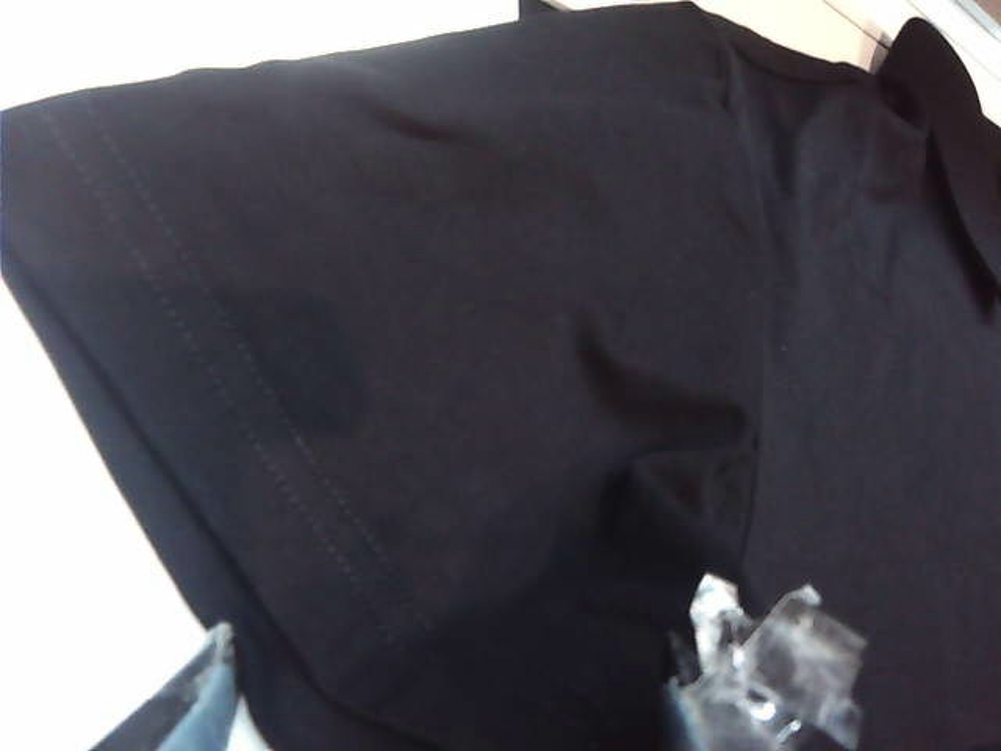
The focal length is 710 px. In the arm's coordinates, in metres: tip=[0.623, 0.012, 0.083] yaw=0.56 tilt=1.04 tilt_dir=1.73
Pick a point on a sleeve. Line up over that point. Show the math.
Sleeve: at (315, 393)
Where the gripper would land: (370, 664)
Error right in the image ≈ -0.016 m
Error up in the image ≈ 0.042 m
Image right, in the arm's axes = (cos(yaw), sin(yaw)) = (cos(0.56), sin(0.56)) = (0.847, 0.531)
Image up, in the arm's axes = (-sin(yaw), cos(yaw)) = (-0.531, 0.847)
Move = error right · image right + error up · image up = -0.016 · (0.847, 0.531) + 0.042 · (-0.531, 0.847) = (-0.036, 0.027) m
New position = tip + move = (0.623, 0.012) + (-0.036, 0.027) = (0.587, 0.039) m
Distance to move = √((-0.036)² + 0.027²) = 0.045 m
Lined up before the move (within 0.02 m)? 0.045 ≥ 0.02, so no
